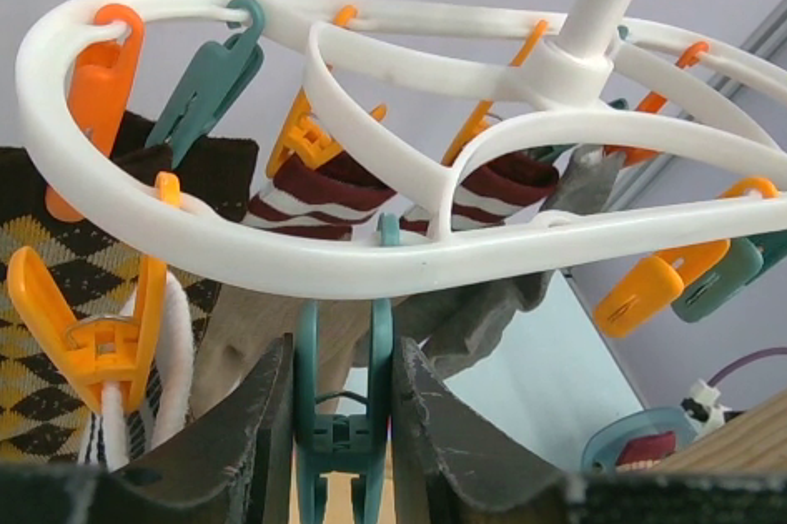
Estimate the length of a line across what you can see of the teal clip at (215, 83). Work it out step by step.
Actual size ≈ 1.9 cm
Endpoints: (189, 66), (237, 98)
Size in pixels = √((237 - 189)² + (98 - 66)²) = 58 px
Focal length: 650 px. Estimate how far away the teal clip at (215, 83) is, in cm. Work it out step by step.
Depth = focal length · actual size / size in pixels = 650 · 1.9 / 58 = 21.3 cm
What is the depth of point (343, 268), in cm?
12.7
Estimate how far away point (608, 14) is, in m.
0.191
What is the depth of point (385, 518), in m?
0.609
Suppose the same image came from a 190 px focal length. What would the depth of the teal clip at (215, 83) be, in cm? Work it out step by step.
Depth = focal length · actual size / size in pixels = 190 · 1.9 / 58 = 6.2 cm
